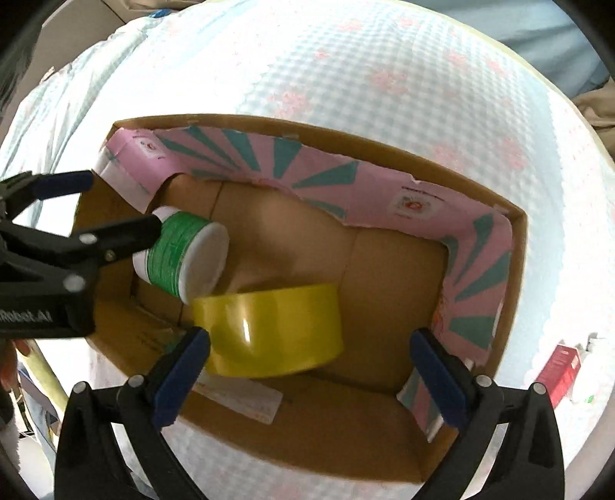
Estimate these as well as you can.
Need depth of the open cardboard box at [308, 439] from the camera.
roughly 105 mm

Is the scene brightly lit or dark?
The scene is brightly lit, with light shining on the fabric.

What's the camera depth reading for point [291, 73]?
roughly 204 mm

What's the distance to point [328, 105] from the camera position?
roughly 195 mm

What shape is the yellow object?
Cylindrical, like a thick roll

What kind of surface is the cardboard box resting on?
Pale patterned fabric, like bedding

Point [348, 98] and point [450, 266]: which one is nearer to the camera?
point [450, 266]

